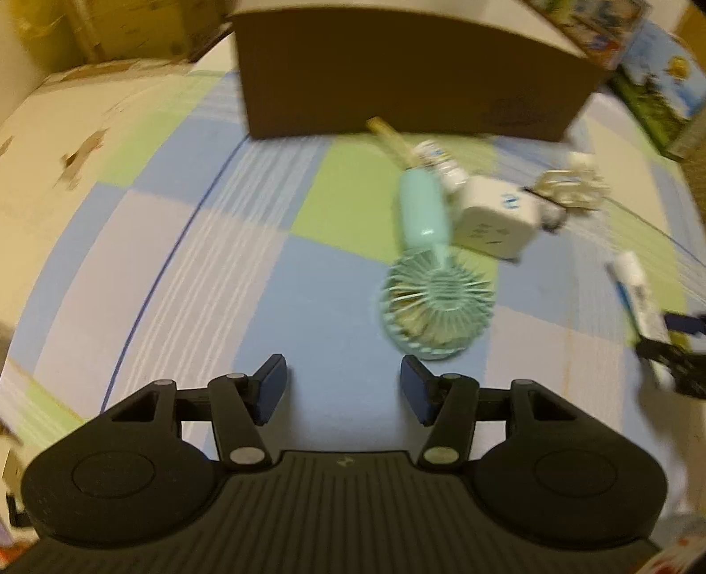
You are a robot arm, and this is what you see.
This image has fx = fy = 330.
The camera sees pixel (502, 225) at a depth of 7.9 in.
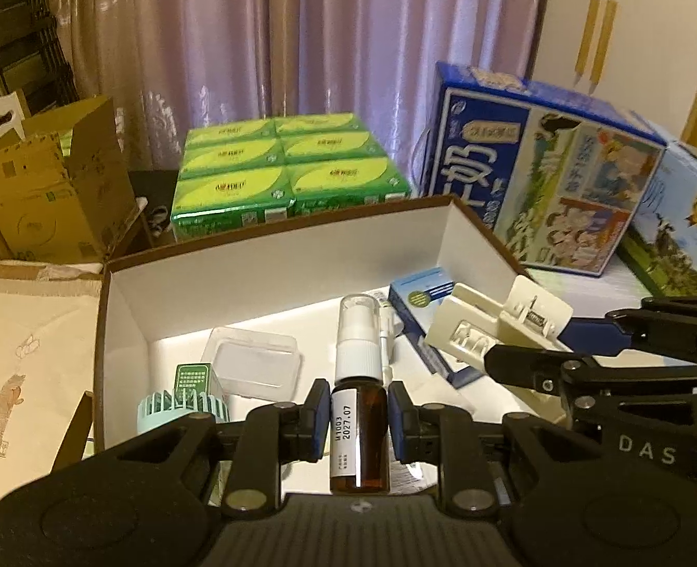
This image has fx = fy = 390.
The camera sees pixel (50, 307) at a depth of 29.5 in.
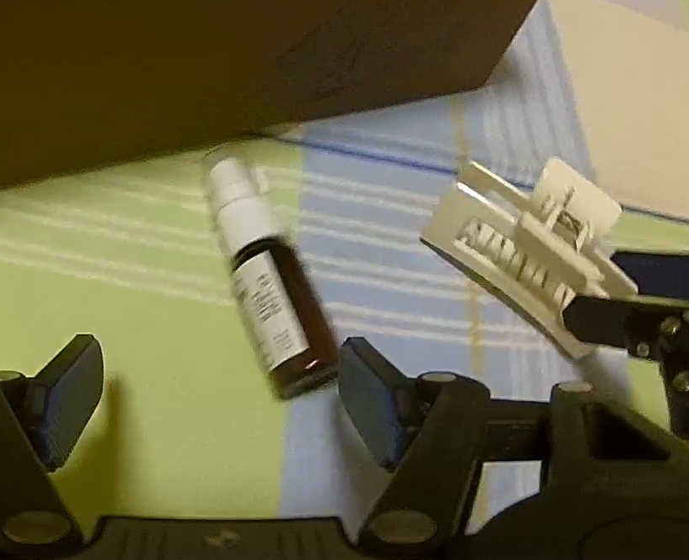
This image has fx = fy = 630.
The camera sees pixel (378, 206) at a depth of 9.8 in.
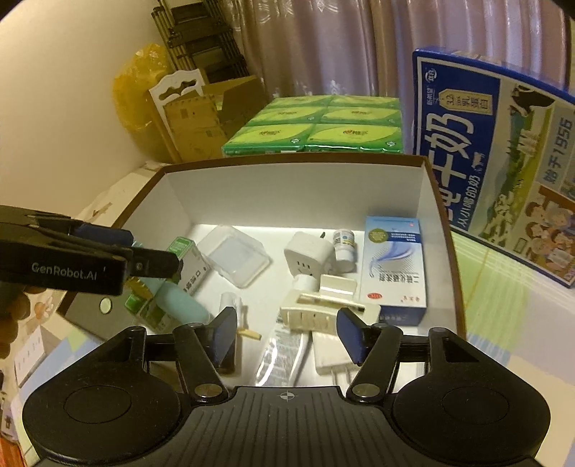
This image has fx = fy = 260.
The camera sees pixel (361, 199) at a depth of 12.0 in.
